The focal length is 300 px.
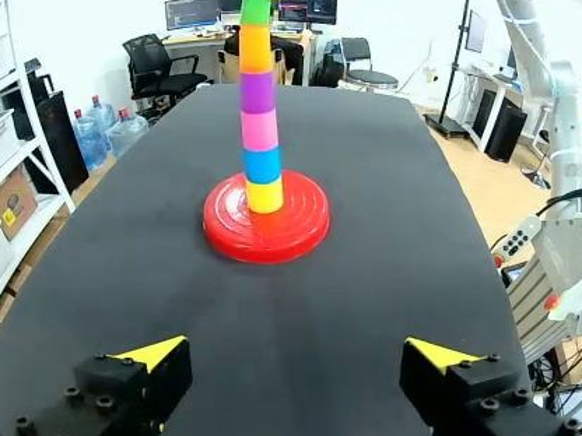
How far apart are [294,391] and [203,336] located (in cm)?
10.7

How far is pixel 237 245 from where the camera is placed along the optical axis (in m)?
0.341

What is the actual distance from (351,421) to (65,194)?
5.879ft

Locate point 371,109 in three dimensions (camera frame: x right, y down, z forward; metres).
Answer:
(0.215, -0.294, 0.737)

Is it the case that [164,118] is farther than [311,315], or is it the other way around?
[164,118]

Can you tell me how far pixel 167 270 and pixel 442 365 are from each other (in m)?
0.325

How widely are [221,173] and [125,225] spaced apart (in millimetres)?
183

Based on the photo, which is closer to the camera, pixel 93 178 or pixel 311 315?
pixel 311 315

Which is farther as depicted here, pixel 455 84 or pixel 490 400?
pixel 455 84

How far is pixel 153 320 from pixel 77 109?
1941 millimetres

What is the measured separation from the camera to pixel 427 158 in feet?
1.828

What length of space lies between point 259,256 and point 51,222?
1.773 metres

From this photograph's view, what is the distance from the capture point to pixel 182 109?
0.725 m

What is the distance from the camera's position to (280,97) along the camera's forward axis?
0.783m

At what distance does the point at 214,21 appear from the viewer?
201.8 cm

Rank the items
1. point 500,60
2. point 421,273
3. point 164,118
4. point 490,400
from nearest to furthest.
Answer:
point 490,400, point 421,273, point 164,118, point 500,60

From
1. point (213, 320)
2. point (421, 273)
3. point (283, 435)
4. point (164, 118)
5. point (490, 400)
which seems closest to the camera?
point (490, 400)

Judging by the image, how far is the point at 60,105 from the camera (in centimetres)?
129.4

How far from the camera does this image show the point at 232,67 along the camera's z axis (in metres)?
1.637

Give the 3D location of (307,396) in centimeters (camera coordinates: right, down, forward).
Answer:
(1.4, 16.0, 23.0)

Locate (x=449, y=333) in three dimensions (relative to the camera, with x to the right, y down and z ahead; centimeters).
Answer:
(17.6, 12.5, 27.4)

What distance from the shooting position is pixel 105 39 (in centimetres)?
172.6

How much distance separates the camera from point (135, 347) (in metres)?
0.254
